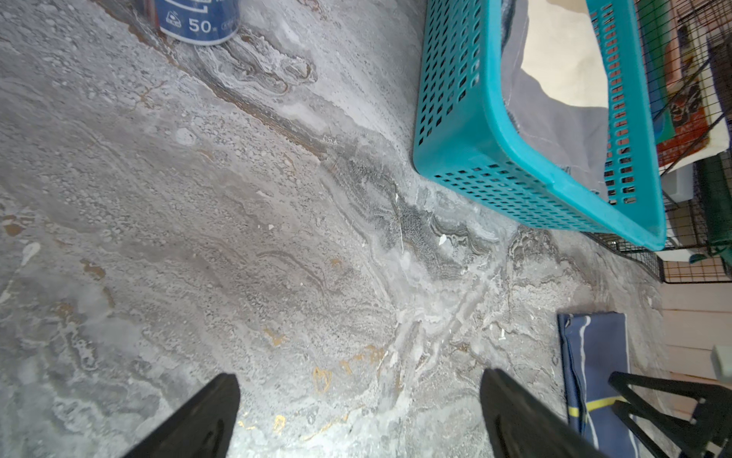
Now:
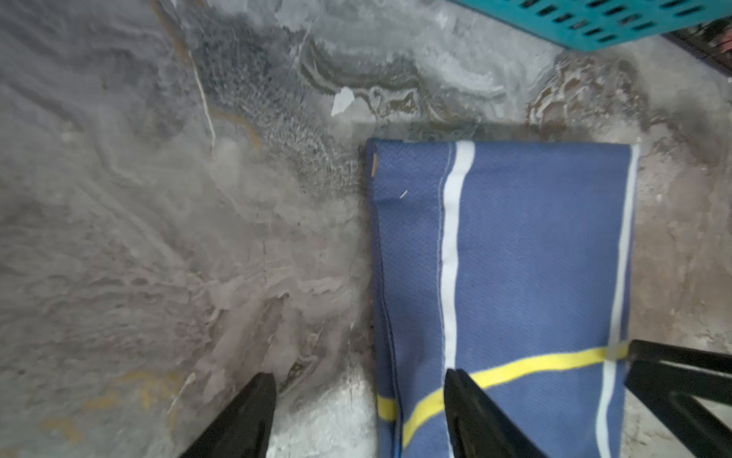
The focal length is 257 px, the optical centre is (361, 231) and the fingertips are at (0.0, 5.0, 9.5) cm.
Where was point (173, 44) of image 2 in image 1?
[395, 214]
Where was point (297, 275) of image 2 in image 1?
[425, 312]
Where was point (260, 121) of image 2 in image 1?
[417, 245]
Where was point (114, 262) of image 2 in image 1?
[370, 295]
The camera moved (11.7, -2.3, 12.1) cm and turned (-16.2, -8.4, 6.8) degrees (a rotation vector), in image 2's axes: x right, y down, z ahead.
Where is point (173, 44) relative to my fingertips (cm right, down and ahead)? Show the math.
Same point in image 1: (395, 214)
Lens distortion: small
Corrected for the turn = (395, 214) rotated by (16.2, 8.4, -6.8) degrees = (431, 129)
Parallax in x = 431 - 173 = 258 px
Pixels from centre = 431 - 361 = 70 px
Depth = (focal length * move right - pixels from centre * move ahead) / parallax = (257 * 11.7 - 70 * 12.1) / 258 = (3006.9 - 847) / 258 = 2159.9 / 258 = 8.4 cm
Right of the camera ≈ -6.1 cm
Down from the camera ≈ -5.8 cm
From the fingertips = (right, down, depth) - fingertips = (-6.1, -5.8, 8.4) - (0.0, 5.0, 9.5) = (-6.1, -10.8, -1.1) cm
Between the fingers? no
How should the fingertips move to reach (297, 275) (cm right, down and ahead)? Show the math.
Same point in image 1: (425, 312)
Lens distortion: small
Corrected for the turn = (425, 312) rotated by (16.2, 8.4, -6.8) degrees = (468, 229)
Parallax in x = 468 - 297 = 171 px
Pixels from centre = 468 - 361 = 107 px
Depth = (focal length * move right - pixels from centre * move ahead) / parallax = (257 * 11.7 - 107 * 12.1) / 171 = (3006.9 - 1294.7) / 171 = 1712.2 / 171 = 10.0 cm
Right of the camera = (x - centre x) * depth / focal length = (297 - 361) * 10.0 / 257 = -2.5 cm
Down from the camera = (y - centre y) * depth / focal length = (275 - 231) * 10.0 / 257 = 1.7 cm
From the fingertips = (right, down, depth) - fingertips = (-2.5, 1.7, 10.0) - (0.0, 5.0, 9.5) = (-2.5, -3.3, 0.5) cm
Between the fingers? no
